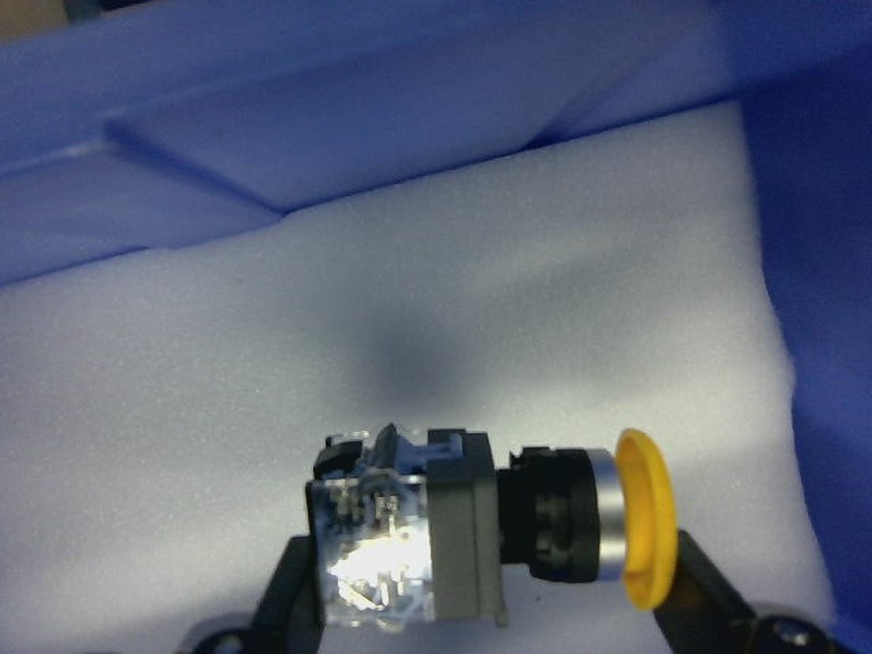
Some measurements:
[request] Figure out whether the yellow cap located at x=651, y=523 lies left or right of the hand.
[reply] right
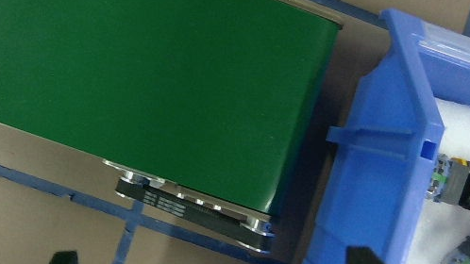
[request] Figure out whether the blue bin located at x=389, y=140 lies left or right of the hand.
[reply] right
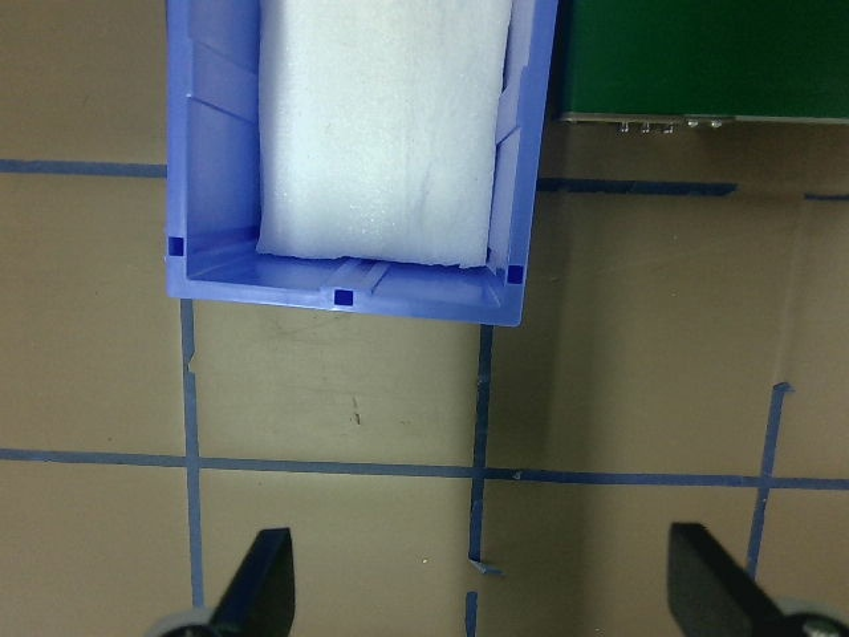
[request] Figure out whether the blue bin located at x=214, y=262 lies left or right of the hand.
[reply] left
